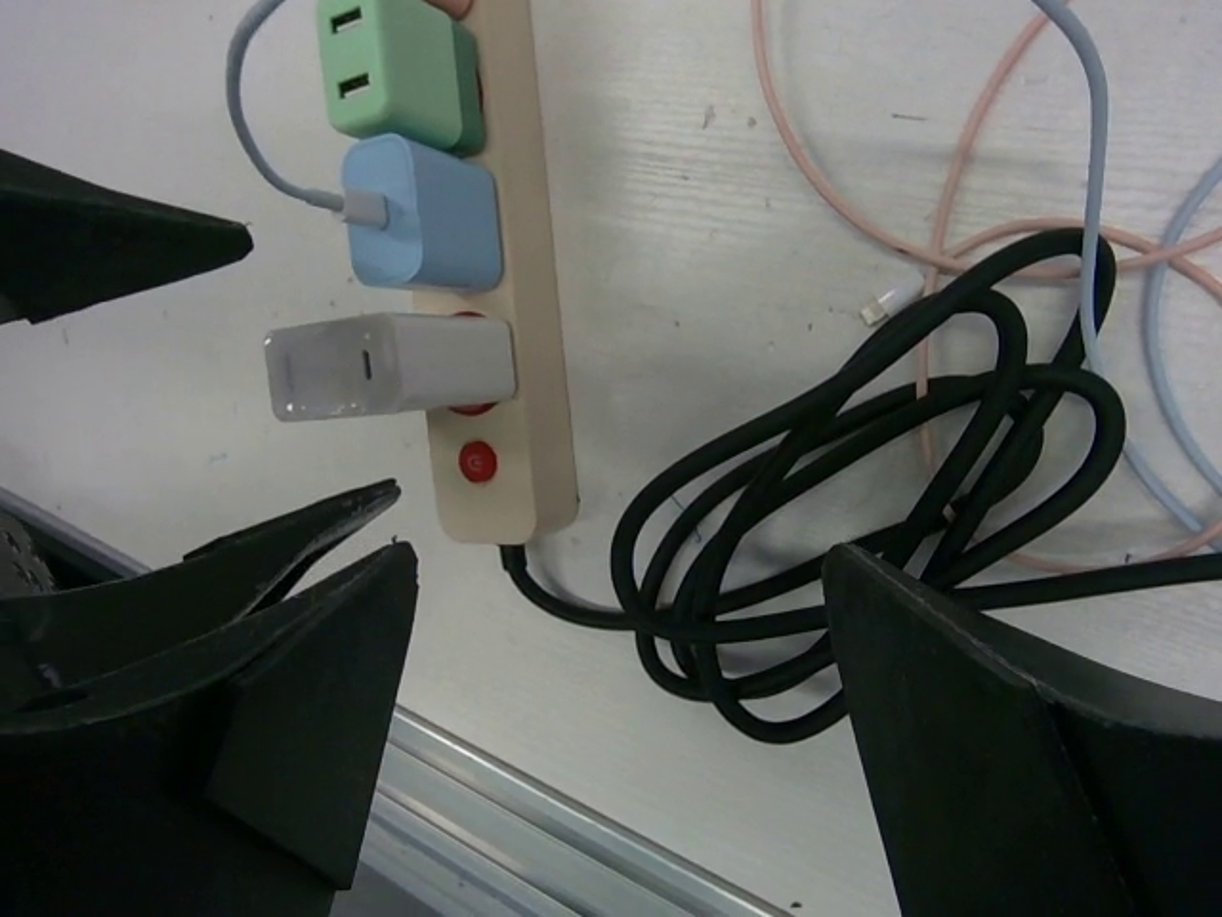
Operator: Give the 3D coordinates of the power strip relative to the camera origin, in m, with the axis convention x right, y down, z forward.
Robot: (-0.037, -0.009, 0.264)
